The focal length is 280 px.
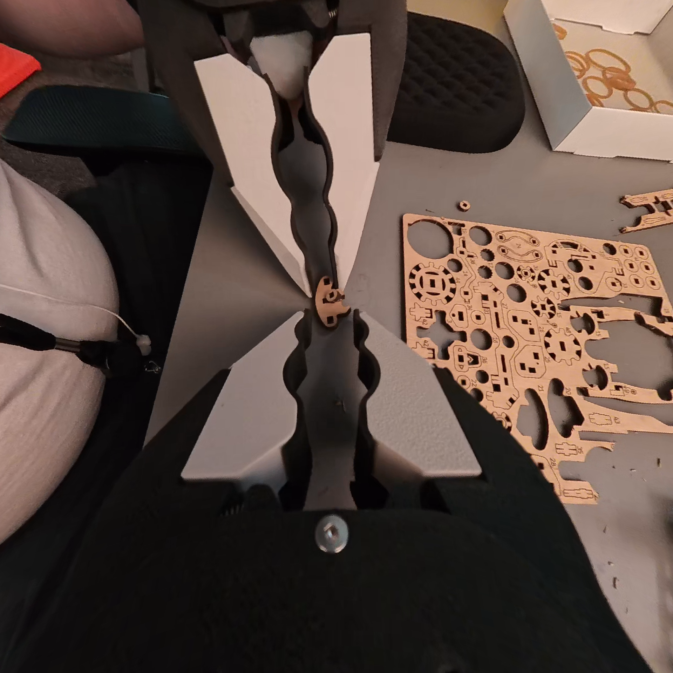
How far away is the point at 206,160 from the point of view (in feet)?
1.07

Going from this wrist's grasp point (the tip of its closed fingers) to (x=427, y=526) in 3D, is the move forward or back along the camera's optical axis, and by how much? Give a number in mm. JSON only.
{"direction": "back", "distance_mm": 102}

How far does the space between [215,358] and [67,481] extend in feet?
0.64

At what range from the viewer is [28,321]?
6.85 inches

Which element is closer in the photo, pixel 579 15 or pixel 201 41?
pixel 201 41

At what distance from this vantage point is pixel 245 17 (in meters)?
0.10

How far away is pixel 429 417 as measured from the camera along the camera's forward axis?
77 millimetres

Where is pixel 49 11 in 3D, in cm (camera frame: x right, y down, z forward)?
(-19.1, -21.6, 18.8)

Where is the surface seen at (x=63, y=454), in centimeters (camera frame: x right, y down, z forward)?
(-19.3, 8.4, 20.0)

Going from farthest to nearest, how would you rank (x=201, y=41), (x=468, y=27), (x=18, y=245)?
(x=468, y=27), (x=18, y=245), (x=201, y=41)

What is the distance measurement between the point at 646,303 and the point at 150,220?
0.44 metres

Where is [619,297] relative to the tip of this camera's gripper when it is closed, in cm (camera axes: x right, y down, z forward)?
(19.1, -1.3, 3.6)

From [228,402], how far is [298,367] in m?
0.03

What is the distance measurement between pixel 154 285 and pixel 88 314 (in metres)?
0.09

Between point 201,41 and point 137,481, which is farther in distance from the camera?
point 201,41

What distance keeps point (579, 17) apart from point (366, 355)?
0.45m

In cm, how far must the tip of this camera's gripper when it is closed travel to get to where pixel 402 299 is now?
4.6

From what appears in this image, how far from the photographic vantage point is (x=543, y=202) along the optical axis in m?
0.21

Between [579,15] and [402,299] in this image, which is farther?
[579,15]

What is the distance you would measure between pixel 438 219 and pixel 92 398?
0.925ft

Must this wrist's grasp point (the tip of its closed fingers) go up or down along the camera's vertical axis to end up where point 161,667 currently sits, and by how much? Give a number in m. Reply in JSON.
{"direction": "down", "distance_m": 0.057}

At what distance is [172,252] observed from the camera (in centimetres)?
29.9

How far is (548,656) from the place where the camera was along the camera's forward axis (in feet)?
0.12

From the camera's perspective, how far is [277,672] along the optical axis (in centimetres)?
3.7

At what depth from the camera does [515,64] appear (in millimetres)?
228

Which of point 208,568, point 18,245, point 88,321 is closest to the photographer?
point 208,568

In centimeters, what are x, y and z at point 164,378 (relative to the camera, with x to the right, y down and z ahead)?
(-8.5, 2.1, 14.0)
